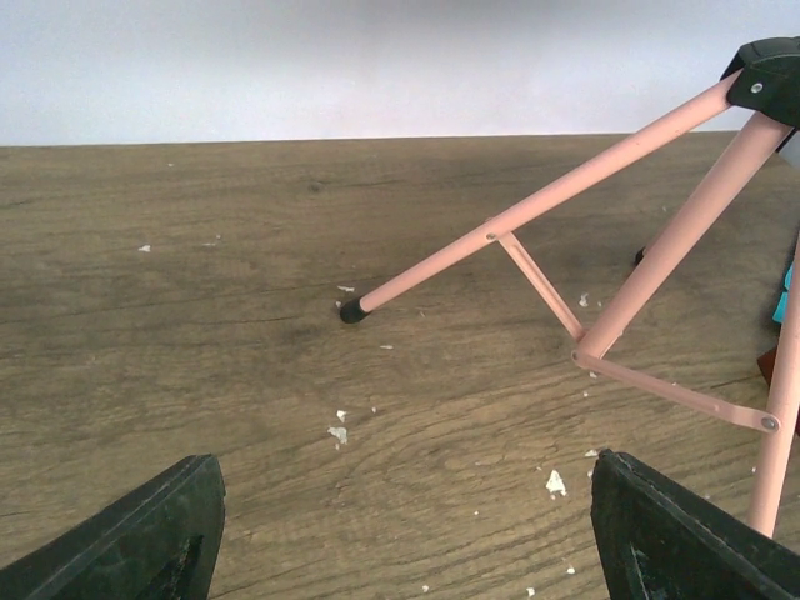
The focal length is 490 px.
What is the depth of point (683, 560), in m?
0.065
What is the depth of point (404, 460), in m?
0.354
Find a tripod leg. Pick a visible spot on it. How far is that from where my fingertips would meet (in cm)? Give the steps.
Where the fingertips would meet: pixel (408, 482), depth ≈ 9.5 cm
Tripod leg: pixel (706, 105), depth ≈ 23.0 cm
Ahead = object depth - fingertip depth = 23.0 - 9.5 = 13.5 cm
Right of the fingertips ≈ 14.3 cm
Down from the fingertips ≈ -12.9 cm
Distance = sqrt(ahead^2 + right^2 + down^2) = sqrt(13.5^2 + 14.3^2 + (-12.9)^2) = 23.5 cm
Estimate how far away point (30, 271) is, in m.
0.404
